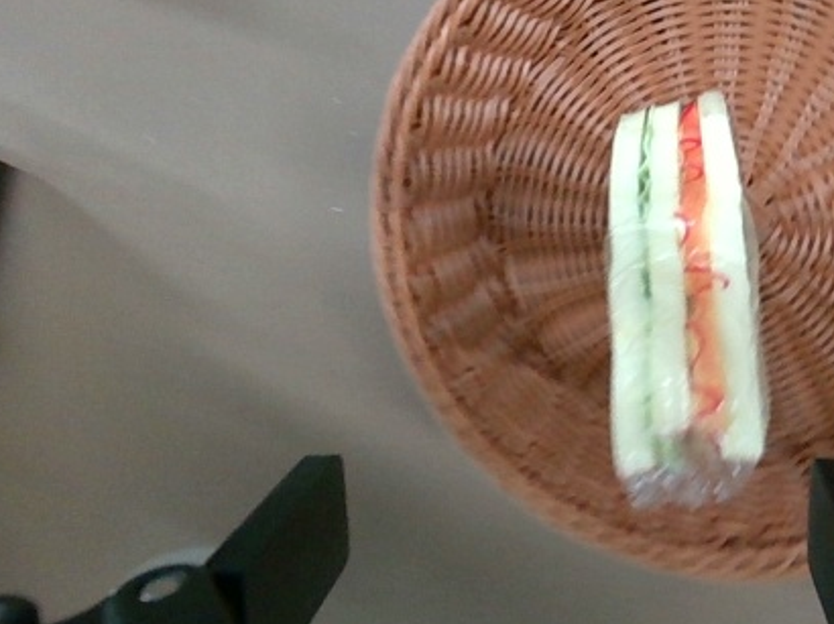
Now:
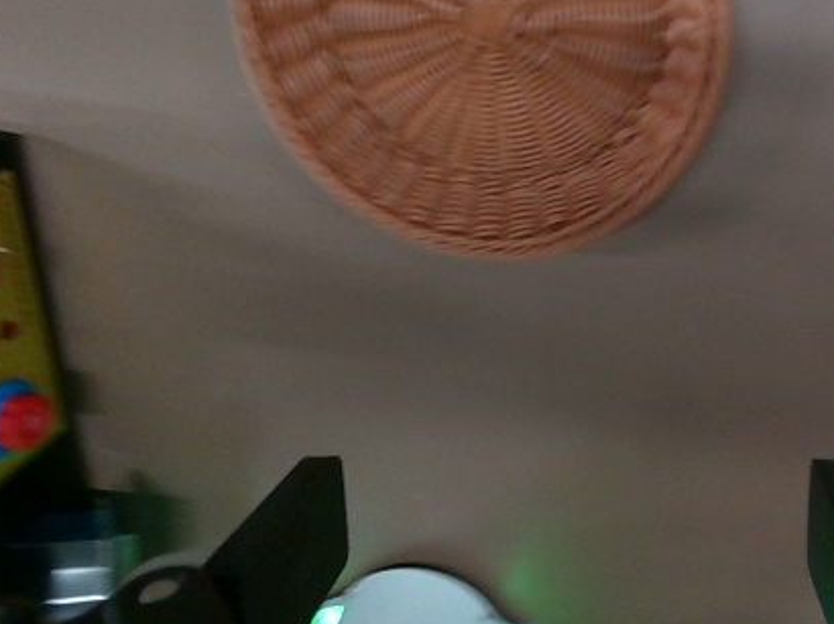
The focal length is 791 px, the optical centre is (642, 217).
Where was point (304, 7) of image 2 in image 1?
[480, 128]
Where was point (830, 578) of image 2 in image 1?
on the gripper
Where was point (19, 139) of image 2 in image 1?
[13, 174]
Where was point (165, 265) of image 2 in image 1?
[135, 395]
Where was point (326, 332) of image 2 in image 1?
hidden
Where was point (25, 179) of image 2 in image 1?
out of view
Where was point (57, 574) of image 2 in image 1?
out of view
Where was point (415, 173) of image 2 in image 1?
[543, 393]
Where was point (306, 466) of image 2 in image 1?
on the gripper
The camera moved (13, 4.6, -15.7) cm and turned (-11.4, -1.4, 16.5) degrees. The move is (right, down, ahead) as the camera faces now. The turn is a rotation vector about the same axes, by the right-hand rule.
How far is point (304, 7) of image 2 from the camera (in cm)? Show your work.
In image 1: (480, 128)
Lens distortion: small
Corrected for the turn = (480, 128) rotated by (11.4, 1.4, -16.5) degrees = (452, 16)
Shift in x = 452 - 304 = 148 px
Pixels from centre = 452 - 642 = -190 px
Depth = (focal length * move right - pixels from centre * move ahead) / shift = (791 * 13 - (-190) * (-15.7)) / 148 = (10283 - 2983) / 148 = 7300 / 148 = 49.3 cm
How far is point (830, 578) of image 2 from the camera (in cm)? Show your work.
In image 1: it moves with the camera, so can't triangulate
Estimated depth ~ 12.9 cm
